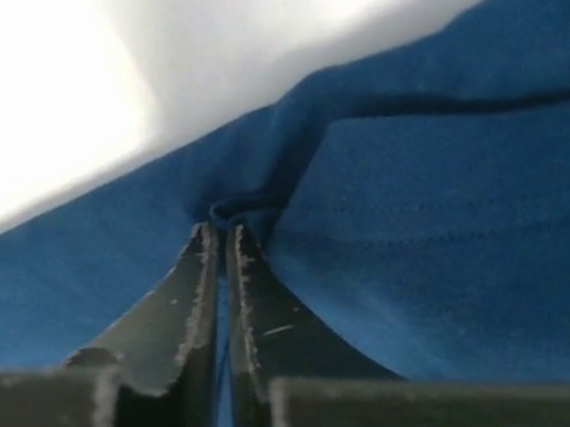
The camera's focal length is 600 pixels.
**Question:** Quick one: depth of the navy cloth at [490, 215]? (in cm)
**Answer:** 13.0 cm

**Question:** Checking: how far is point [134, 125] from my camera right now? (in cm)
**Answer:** 15.6 cm

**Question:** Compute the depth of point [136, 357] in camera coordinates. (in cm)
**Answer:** 9.0 cm

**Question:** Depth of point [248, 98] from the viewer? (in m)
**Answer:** 0.149 m

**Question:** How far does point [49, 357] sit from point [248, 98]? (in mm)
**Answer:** 116 mm

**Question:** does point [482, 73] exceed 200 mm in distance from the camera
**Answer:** no

